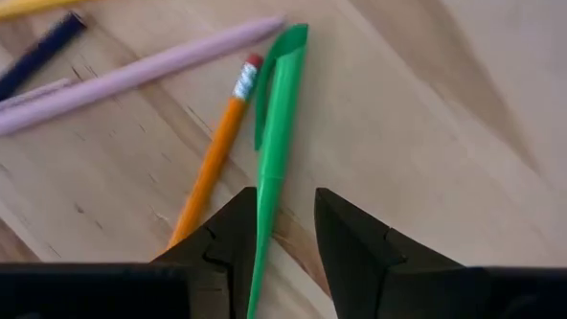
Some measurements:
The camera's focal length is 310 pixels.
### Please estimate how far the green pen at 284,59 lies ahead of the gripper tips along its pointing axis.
35 mm

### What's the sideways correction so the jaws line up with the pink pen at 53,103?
left by 105 mm

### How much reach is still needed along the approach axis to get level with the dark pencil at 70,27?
50 mm

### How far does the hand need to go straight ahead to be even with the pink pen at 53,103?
40 mm

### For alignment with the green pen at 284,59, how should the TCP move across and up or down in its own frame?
left by 1 mm / up by 46 mm

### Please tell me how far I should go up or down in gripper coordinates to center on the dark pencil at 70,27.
up by 60 mm

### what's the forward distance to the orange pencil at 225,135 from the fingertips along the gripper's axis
33 mm

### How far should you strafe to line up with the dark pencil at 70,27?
left by 96 mm

